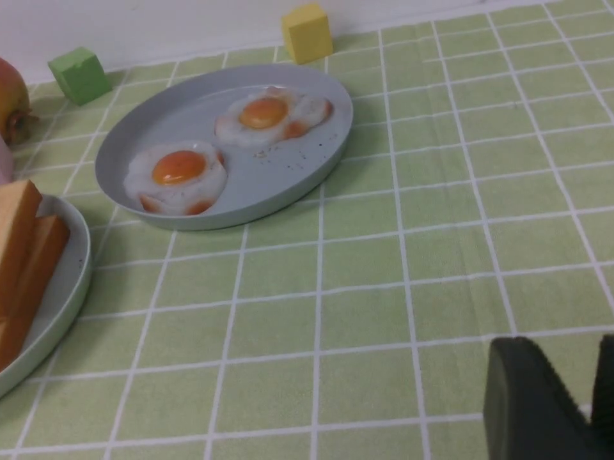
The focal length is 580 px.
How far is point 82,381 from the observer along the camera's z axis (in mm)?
303

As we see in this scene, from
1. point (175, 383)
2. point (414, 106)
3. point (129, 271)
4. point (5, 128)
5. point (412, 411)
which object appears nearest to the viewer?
point (412, 411)

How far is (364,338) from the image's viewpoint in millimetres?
284

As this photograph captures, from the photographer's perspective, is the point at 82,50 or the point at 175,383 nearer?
the point at 175,383

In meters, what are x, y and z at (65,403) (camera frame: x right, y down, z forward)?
(-0.120, 0.087, 0.295)

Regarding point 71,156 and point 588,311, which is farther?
point 71,156

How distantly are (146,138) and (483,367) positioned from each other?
1.034 feet

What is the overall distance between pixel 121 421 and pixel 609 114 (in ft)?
1.125

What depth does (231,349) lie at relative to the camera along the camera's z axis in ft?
0.976

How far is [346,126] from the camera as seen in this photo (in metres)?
0.408

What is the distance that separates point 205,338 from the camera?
12.06 inches

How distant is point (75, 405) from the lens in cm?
29.3

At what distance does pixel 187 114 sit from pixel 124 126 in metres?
0.051

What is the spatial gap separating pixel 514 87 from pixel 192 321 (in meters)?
0.279

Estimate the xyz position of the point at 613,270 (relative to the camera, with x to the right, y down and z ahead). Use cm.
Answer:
(15.2, 2.0, 28.2)

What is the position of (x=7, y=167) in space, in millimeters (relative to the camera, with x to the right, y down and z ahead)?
(-230, -48, 460)

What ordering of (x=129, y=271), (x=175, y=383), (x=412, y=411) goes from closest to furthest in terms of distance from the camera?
(x=412, y=411)
(x=175, y=383)
(x=129, y=271)

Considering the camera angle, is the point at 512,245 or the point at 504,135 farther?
the point at 504,135

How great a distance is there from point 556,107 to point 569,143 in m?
0.042

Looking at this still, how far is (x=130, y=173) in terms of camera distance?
42.3 cm

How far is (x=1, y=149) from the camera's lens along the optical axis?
457 millimetres

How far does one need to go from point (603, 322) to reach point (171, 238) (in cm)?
25.1

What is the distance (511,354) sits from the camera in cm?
10.0
